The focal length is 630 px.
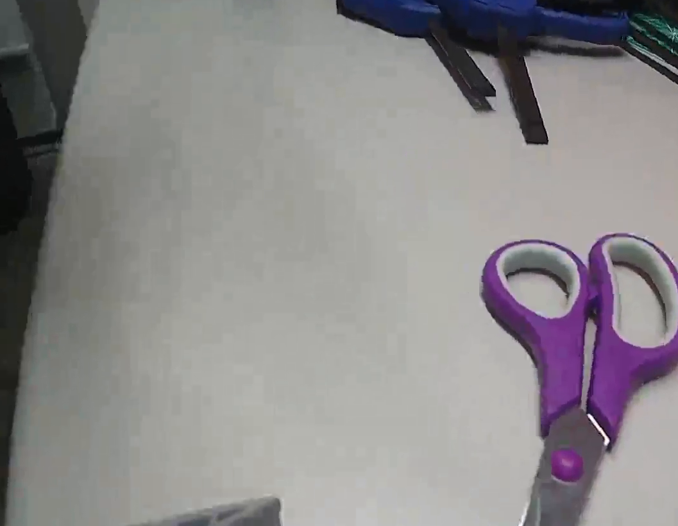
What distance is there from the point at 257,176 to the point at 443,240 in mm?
108

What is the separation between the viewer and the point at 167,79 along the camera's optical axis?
1.475 feet

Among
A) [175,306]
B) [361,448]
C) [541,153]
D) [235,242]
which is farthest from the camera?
[541,153]

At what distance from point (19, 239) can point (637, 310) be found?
205.4 cm

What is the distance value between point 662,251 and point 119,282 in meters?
0.227

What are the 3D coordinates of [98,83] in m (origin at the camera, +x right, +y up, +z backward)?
(-0.164, 0.122, -0.454)

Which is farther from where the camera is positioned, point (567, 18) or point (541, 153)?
point (567, 18)

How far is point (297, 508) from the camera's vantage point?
170mm

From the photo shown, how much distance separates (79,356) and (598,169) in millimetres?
252

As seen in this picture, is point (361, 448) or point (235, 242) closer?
point (361, 448)

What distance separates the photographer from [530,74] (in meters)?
0.425

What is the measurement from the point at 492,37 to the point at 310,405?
13.64 inches

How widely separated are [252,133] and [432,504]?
25.7 centimetres

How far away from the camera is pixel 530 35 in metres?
0.453

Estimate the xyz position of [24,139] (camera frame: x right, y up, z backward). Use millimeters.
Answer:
(-1136, 448, -2401)

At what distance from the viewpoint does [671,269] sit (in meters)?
0.219

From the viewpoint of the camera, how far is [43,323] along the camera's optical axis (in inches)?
9.81

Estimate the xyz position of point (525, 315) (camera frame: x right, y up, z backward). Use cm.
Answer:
(6.3, -1.7, -21.0)

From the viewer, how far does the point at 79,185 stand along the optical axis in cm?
33.6

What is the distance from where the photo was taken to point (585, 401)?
0.604 ft

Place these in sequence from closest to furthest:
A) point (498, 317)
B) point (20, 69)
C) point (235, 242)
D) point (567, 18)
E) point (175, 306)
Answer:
1. point (498, 317)
2. point (175, 306)
3. point (235, 242)
4. point (567, 18)
5. point (20, 69)

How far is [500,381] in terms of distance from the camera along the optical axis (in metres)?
0.199

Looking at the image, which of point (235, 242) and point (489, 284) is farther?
point (235, 242)
